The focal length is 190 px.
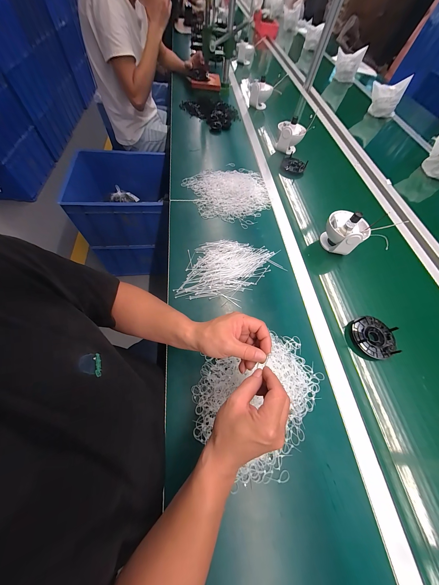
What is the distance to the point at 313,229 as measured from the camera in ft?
2.178

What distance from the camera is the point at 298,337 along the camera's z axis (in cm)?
45.9

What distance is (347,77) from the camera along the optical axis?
1.388 metres

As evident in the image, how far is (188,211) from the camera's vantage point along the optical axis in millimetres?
621

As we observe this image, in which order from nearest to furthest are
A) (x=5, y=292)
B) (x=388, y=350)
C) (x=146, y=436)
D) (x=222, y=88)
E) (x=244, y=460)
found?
(x=5, y=292)
(x=244, y=460)
(x=146, y=436)
(x=388, y=350)
(x=222, y=88)

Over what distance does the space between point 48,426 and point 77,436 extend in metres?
0.035

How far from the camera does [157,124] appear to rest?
3.695 ft

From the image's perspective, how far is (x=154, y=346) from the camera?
0.554 meters

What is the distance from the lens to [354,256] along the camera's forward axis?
609 millimetres

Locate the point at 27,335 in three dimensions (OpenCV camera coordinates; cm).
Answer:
(-18.0, 4.0, 18.4)

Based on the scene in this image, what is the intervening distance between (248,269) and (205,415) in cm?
35.4

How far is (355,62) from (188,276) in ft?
6.520

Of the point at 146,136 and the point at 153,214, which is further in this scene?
the point at 146,136

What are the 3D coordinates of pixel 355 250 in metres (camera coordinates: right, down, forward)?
(0.422, -0.130, 0.605)

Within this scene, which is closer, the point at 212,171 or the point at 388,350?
the point at 388,350

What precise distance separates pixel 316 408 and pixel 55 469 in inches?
16.19

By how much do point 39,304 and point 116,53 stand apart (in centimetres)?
114.1

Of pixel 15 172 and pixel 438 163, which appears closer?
pixel 438 163

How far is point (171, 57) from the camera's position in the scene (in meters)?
1.111

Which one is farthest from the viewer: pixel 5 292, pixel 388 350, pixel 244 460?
pixel 388 350

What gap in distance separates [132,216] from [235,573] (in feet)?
3.543

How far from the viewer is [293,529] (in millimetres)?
312

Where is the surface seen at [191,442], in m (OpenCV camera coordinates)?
(-0.049, 0.269, 0.349)
